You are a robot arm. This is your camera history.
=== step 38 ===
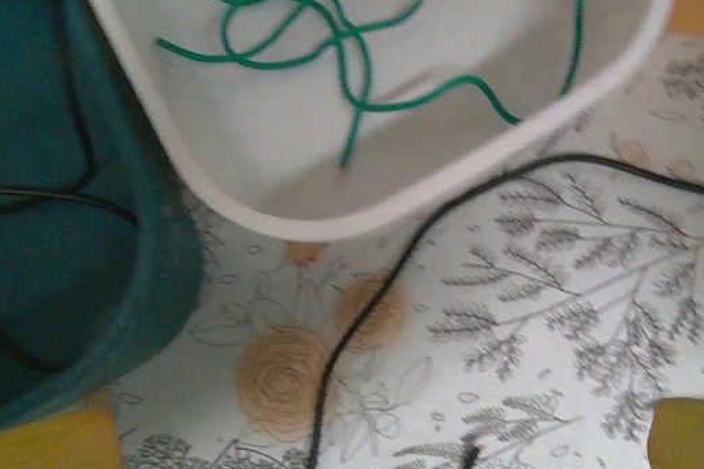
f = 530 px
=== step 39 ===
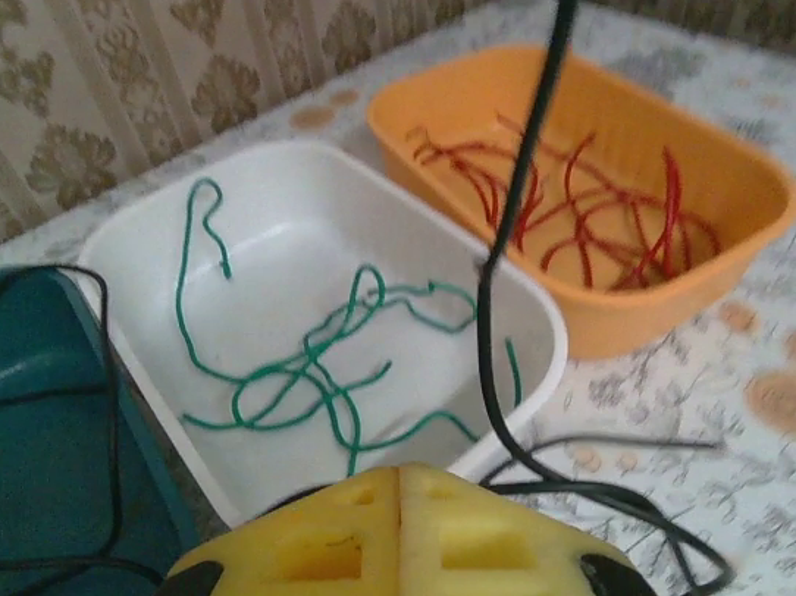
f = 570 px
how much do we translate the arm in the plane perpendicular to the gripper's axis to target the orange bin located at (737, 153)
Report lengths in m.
right by 0.192; up by 0.000

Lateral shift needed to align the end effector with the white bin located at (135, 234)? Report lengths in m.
left by 0.150

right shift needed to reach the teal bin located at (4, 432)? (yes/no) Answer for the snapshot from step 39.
no

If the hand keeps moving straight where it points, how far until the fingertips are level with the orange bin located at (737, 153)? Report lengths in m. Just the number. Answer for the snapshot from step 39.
0.249

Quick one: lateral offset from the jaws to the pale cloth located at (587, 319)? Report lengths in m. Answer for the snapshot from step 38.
right by 0.078

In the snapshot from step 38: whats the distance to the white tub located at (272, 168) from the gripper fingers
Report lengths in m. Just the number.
0.144

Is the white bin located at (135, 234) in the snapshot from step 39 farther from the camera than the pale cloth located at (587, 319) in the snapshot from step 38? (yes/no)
yes

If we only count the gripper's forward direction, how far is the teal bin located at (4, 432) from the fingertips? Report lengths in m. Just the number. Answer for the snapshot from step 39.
0.168

